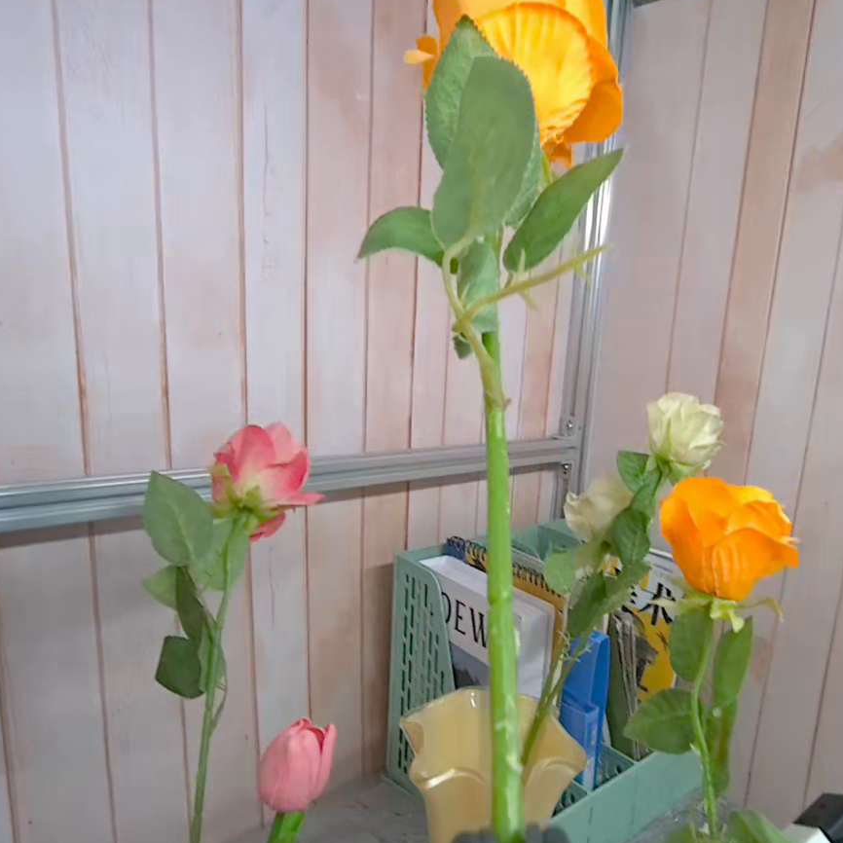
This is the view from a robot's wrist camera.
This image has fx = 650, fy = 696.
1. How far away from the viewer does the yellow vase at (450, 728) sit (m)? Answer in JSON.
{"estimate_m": 0.548}
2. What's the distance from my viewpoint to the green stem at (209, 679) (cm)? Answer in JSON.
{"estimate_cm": 41.1}
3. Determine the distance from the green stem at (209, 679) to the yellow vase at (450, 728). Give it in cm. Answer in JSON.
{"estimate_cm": 21.0}
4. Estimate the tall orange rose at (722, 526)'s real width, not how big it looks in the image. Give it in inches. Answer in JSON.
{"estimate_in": 2.2}
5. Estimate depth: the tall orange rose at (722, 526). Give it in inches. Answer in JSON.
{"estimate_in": 12.7}
